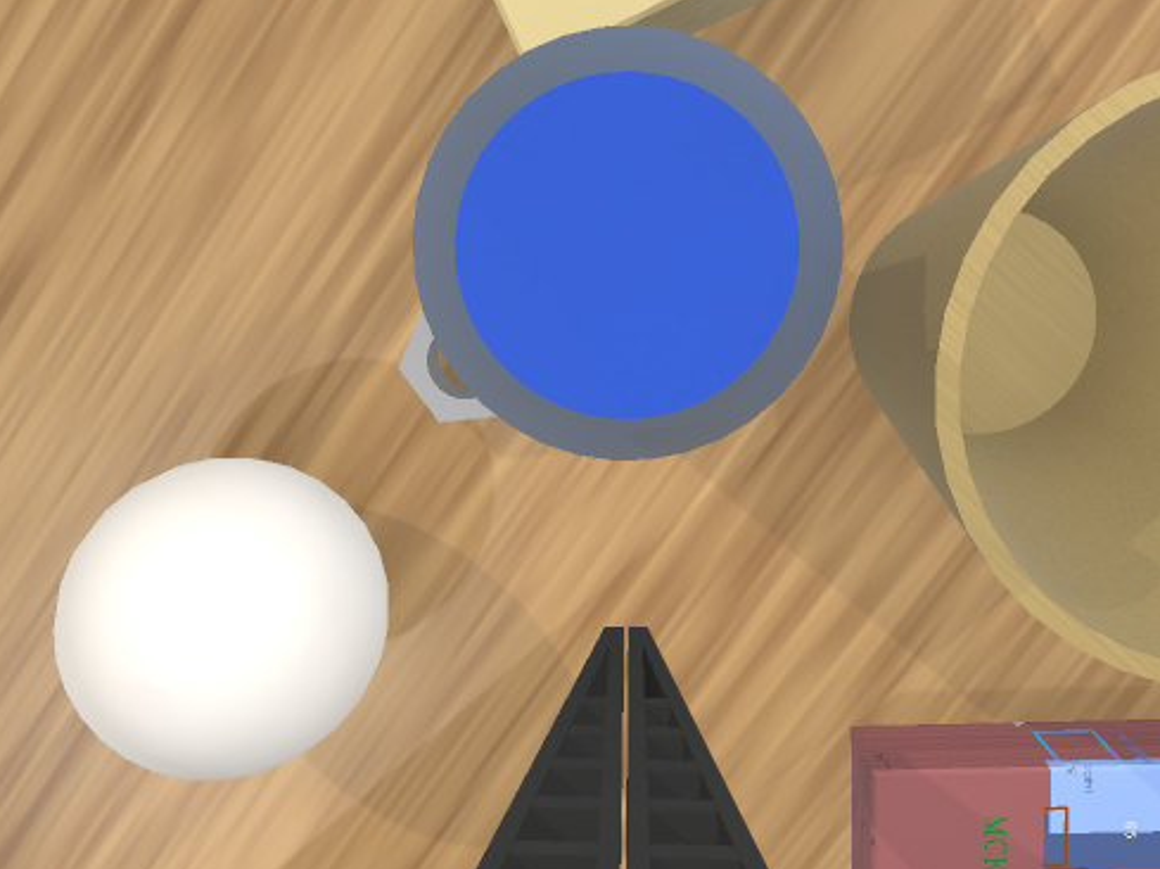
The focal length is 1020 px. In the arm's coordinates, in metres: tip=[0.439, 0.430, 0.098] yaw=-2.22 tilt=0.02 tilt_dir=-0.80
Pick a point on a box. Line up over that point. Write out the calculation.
Box: at (1035, 841)
Spot straight below the gripper: (626, 535)
Gap right in the picture ≈ 0.092 m
Gap up in the picture ≈ -0.061 m
Picture right, in the arm's axes = (cos(yaw), sin(yaw)) = (cos(-2.22), sin(-2.22)) = (-0.605, -0.797)
Picture up, in the arm's axes = (-sin(yaw), cos(yaw)) = (0.797, -0.605)
Move = gap right × picture right + gap up × picture up = 0.092 × (-0.605, -0.797) + (-0.061) × (0.797, -0.605) = (-0.104, -0.036) m
Goal = tip + move = (0.439, 0.430) + (-0.104, -0.036) = (0.335, 0.394) m
Length of the move = √((-0.104)² + (-0.036)²) = 0.110 m
Already lined up (within 0.02 m)? 0.110 ≥ 0.02, so no
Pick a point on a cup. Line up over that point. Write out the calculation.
Cup: at (1149, 369)
Spot straight below the gripper: (626, 535)
Gap right in the picture ≈ 0.106 m
Gap up in the picture ≈ 0.044 m
Picture right, in the arm's axes = (cos(yaw), sin(yaw)) = (cos(-2.22), sin(-2.22)) = (-0.605, -0.797)
Picture up, in the arm's axes = (-sin(yaw), cos(yaw)) = (0.797, -0.605)
Move = gap right × picture right + gap up × picture up = 0.106 × (-0.605, -0.797) + 0.044 × (0.797, -0.605) = (-0.029, -0.111) m
Goal = tip + move = (0.439, 0.430) + (-0.029, -0.111) = (0.410, 0.319) m
Length of the move = √((-0.029)² + (-0.111)²) = 0.115 m
Already lined up (within 0.02 m)? 0.115 ≥ 0.02, so no
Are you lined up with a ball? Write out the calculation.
Ball: at (221, 618)
Spot straight below the gripper: (626, 535)
Gap right in the picture ≈ -0.072 m
Gap up in the picture ≈ 0.001 m
Picture right, in the arm's axes = (cos(yaw), sin(yaw)) = (cos(-2.22), sin(-2.22)) = (-0.605, -0.797)
Picture up, in the arm's axes = (-sin(yaw), cos(yaw)) = (0.797, -0.605)
Move = gap right × picture right + gap up × picture up = -0.072 × (-0.605, -0.797) + 0.001 × (0.797, -0.605) = (0.044, 0.057) m
Goal = tip + move = (0.439, 0.430) + (0.044, 0.057) = (0.483, 0.487) m
Length of the move = √(0.044² + 0.057²) = 0.072 m
Lined up (within 0.02 m)? 0.072 ≥ 0.02, so no
